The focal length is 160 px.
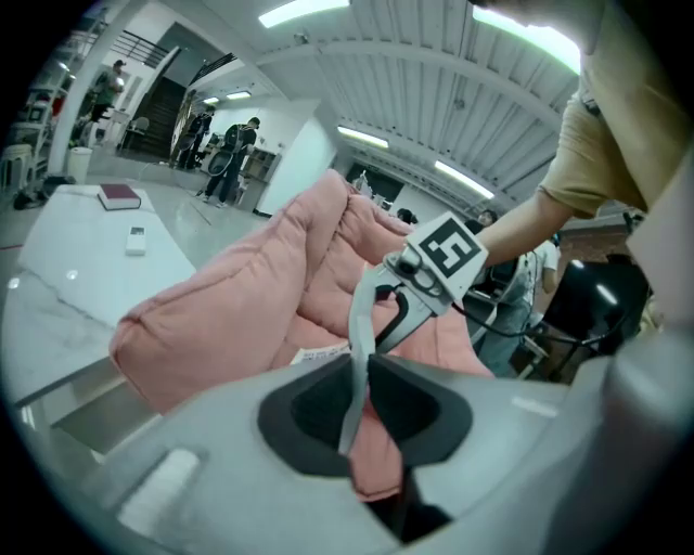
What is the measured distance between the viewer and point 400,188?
394.9 cm

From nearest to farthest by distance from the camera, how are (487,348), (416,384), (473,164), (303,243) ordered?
(416,384), (303,243), (487,348), (473,164)

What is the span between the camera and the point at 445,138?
2.017 metres

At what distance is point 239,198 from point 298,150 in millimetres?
1438

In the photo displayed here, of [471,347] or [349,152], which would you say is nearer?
[471,347]

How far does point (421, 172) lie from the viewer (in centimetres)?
322.1

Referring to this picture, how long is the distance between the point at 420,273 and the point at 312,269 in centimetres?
34.9

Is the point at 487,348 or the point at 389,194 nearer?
the point at 487,348

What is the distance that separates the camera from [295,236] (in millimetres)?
358

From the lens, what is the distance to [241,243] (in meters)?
0.249

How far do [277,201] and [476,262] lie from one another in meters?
3.550

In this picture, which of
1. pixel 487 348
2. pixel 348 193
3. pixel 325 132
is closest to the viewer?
pixel 348 193

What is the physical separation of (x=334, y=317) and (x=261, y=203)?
3125 millimetres

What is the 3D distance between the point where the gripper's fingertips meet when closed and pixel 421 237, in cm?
12.9

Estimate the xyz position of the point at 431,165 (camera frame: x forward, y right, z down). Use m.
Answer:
(2.868, 1.608, -2.310)

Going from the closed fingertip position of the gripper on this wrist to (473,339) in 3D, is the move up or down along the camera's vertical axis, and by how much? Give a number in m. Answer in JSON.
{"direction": "down", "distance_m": 0.287}

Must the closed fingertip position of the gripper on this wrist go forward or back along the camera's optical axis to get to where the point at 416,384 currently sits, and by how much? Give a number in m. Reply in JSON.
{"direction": "back", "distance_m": 0.044}

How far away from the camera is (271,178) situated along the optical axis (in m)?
2.581

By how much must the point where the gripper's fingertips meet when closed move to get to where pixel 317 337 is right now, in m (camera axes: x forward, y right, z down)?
(0.300, -0.103, 0.108)

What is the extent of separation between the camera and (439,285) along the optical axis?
173 mm

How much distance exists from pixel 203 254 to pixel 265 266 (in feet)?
4.522

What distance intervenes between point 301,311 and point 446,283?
0.372m

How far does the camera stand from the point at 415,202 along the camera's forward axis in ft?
12.923

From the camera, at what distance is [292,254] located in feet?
1.081

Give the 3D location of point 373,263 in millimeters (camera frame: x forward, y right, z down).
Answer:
(595, 73, -44)

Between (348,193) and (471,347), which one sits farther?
(348,193)

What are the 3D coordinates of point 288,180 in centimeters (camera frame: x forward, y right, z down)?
(287.1, -127.8, -189.4)
